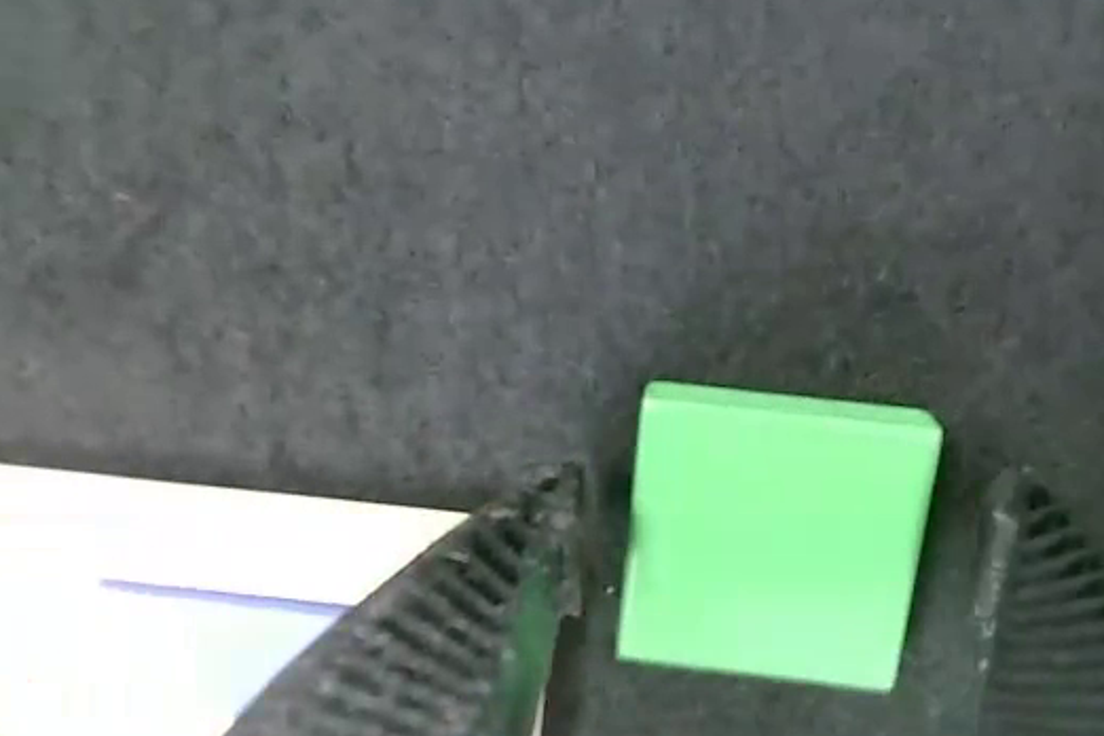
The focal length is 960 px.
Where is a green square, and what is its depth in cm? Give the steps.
Pixel: (781, 506)
Edge pixels: (633, 520), (919, 552)
Apparent size = √((919 − 633)² + (552 − 520)²) = 288 px
Physical size ≈ 3.6 cm
Distance = focal length × physical size / apparent size = 960 × 3.6 / 288 = 12.0 cm
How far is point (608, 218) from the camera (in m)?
0.12
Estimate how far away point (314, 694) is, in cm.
8.6
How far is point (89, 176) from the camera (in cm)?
11.7
